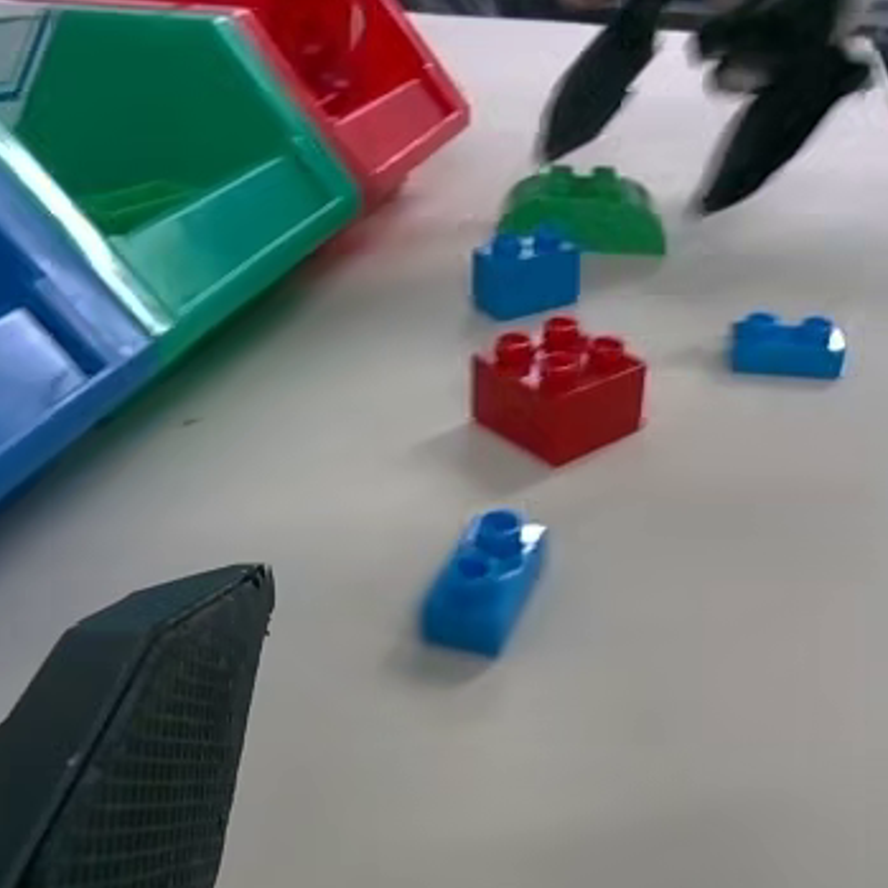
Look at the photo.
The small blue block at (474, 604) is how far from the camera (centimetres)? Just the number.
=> 18.5
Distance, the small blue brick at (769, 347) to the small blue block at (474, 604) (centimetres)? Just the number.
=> 14.1
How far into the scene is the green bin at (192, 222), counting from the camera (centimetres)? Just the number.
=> 24.9
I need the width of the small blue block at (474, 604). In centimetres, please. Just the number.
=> 1.7
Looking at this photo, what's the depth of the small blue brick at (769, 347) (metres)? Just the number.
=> 0.282
